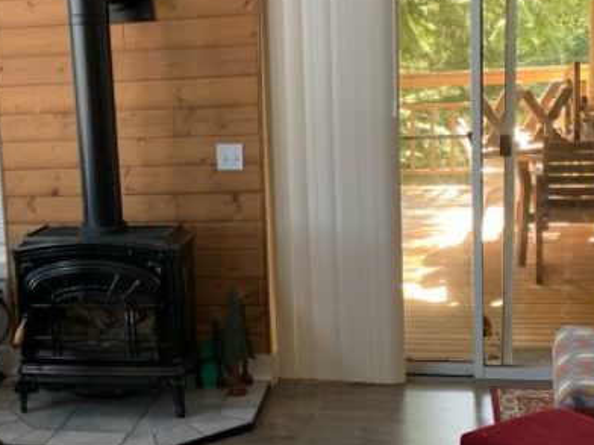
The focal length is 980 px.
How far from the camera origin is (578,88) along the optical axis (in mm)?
4229

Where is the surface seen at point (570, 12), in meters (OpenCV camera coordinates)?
(1.11, -0.86, 4.14)

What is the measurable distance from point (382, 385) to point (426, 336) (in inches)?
13.9

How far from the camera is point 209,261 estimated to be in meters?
4.29

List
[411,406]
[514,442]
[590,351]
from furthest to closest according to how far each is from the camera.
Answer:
[411,406], [590,351], [514,442]

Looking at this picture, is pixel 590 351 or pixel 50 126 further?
pixel 50 126

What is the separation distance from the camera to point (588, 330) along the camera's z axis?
3.71 meters

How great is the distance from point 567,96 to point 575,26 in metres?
0.29

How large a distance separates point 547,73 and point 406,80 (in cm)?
58

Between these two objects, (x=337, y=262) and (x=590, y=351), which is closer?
(x=590, y=351)

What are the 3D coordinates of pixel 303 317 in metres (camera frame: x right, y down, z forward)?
(0.03, 0.42, 4.36)

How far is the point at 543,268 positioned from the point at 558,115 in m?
0.71

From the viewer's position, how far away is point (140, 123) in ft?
13.8

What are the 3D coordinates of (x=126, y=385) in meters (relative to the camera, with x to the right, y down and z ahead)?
(-0.68, 0.65, 3.89)

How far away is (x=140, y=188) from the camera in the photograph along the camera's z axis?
4.28m

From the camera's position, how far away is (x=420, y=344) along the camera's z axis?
4.56 metres

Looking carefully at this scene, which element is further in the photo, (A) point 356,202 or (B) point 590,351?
(A) point 356,202

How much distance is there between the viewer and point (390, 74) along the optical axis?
409 centimetres

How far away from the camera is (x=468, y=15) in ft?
13.5

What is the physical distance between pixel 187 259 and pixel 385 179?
907 mm

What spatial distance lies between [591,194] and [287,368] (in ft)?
5.01

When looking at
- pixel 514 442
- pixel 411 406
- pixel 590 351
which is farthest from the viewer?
pixel 411 406

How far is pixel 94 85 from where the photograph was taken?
3.81m
